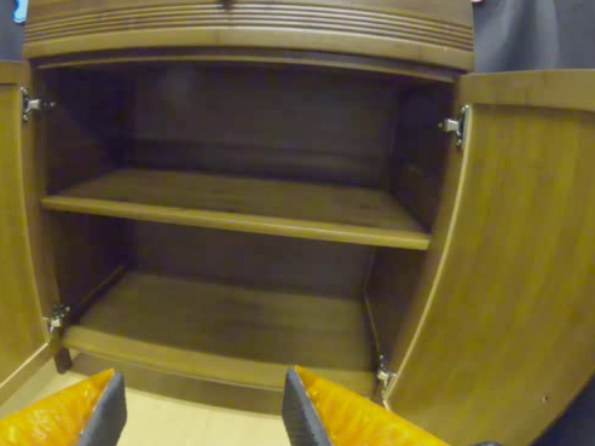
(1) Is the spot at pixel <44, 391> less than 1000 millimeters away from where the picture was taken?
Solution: yes
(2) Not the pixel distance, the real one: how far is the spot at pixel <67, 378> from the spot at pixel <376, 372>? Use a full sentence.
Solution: The Euclidean distance from the spot at pixel <67, 378> to the spot at pixel <376, 372> measures 536 millimeters.
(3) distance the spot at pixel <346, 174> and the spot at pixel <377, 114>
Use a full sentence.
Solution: The vector from the spot at pixel <346, 174> to the spot at pixel <377, 114> has a length of 158 millimeters.
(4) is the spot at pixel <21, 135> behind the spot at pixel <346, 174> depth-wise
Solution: no
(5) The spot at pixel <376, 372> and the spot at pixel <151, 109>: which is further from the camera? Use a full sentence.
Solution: Seen from the camera, of the spot at pixel <376, 372> and the spot at pixel <151, 109> the further one is the spot at pixel <151, 109>.
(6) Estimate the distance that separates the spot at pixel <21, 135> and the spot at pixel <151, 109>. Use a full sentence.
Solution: A string stretched from the spot at pixel <21, 135> to the spot at pixel <151, 109> would measure 393 millimeters.
